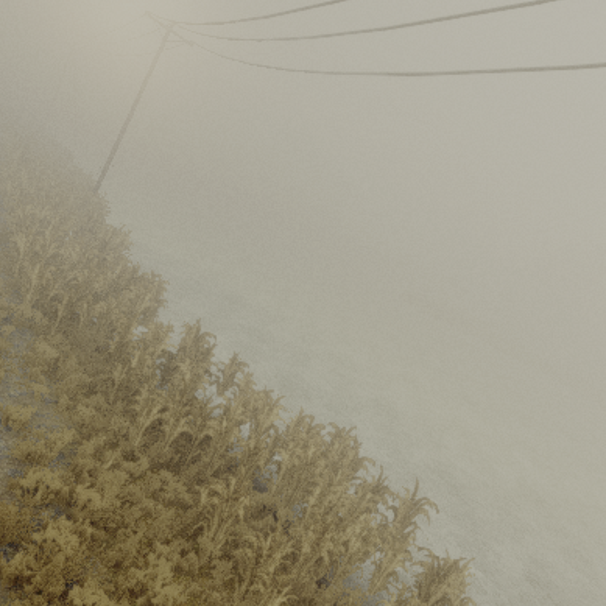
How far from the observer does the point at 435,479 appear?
691 inches

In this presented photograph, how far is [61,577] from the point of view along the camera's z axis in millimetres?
7145

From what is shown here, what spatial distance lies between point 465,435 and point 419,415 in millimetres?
2596

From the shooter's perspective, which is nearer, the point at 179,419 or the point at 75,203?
the point at 179,419

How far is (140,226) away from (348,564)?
32.8 meters

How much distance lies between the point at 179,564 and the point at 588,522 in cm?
1886

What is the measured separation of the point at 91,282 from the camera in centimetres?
1692

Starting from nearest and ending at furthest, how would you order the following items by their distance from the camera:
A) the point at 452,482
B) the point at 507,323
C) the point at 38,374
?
the point at 38,374 → the point at 452,482 → the point at 507,323

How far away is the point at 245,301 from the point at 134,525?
21.1 m

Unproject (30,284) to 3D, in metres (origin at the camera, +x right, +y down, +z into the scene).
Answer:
(-7.88, -0.48, 15.32)

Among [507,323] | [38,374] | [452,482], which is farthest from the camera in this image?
[507,323]

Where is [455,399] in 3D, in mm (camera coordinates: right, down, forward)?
(9798, 6227, 30697)

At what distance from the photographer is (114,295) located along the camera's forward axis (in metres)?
18.9

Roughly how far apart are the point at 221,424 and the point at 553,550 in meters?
12.5

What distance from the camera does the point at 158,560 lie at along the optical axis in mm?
8801

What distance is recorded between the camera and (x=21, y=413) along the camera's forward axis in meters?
10.2

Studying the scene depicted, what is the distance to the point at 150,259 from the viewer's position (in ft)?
96.2

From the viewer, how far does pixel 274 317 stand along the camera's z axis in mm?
29662

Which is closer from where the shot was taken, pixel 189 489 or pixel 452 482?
pixel 189 489

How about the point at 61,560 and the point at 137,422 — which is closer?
the point at 61,560
